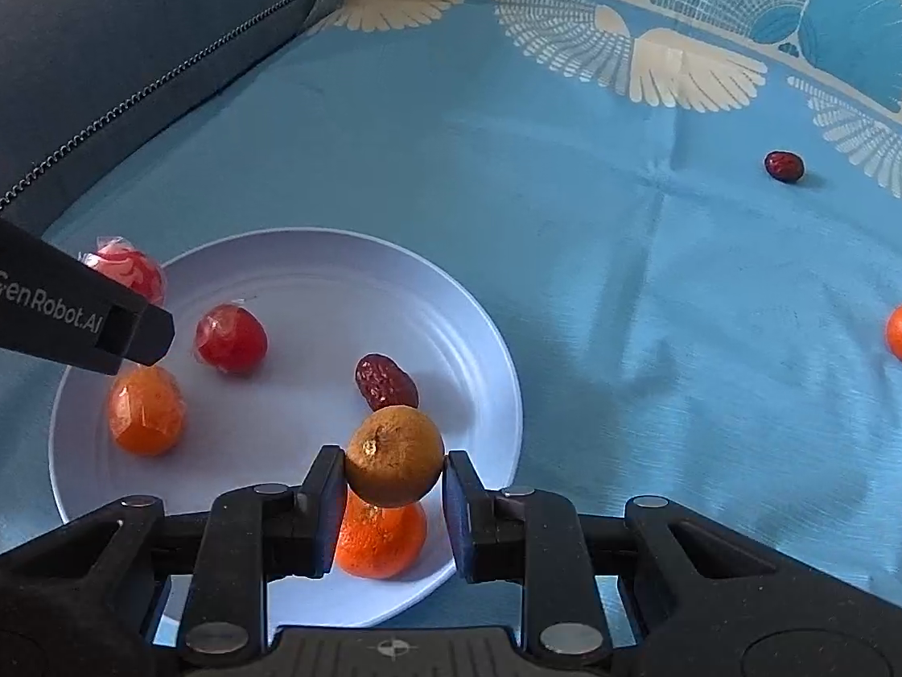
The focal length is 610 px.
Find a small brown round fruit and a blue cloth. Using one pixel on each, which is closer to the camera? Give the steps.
Small brown round fruit: pixel (398, 449), depth ≈ 13.1 cm
Blue cloth: pixel (689, 311), depth ≈ 29.5 cm
Depths: 13.1 < 29.5
Closer to the camera: small brown round fruit
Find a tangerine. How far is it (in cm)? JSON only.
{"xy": [380, 543], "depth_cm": 19.9}
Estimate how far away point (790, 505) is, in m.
0.22
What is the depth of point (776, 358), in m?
0.27
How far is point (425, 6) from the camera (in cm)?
52.6
